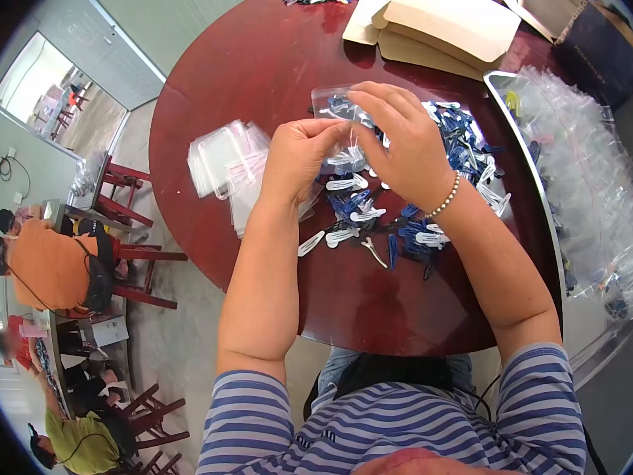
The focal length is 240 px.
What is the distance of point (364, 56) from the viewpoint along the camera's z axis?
1.335ft

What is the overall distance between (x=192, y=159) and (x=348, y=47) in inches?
15.90

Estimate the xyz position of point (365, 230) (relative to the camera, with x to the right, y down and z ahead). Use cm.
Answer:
(6.5, -1.0, 31.7)

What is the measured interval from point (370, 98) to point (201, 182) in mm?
312

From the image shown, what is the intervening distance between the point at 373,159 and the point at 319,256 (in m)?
0.152

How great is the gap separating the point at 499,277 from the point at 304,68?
0.492 meters

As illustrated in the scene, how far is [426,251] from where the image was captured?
0.973ft

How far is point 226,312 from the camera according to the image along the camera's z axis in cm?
26.3

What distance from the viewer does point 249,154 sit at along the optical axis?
0.382 meters

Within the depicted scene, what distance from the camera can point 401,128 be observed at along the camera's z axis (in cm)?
18.2

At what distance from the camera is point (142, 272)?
154.1cm

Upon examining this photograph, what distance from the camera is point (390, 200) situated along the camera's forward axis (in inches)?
12.55

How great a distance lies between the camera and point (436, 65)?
1.153 ft

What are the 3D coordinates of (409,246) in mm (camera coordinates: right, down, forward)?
(122, 12, 304)

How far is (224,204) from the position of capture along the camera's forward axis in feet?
1.226

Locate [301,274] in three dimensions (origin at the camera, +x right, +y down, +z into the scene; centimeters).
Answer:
(-2.1, 5.1, 33.5)
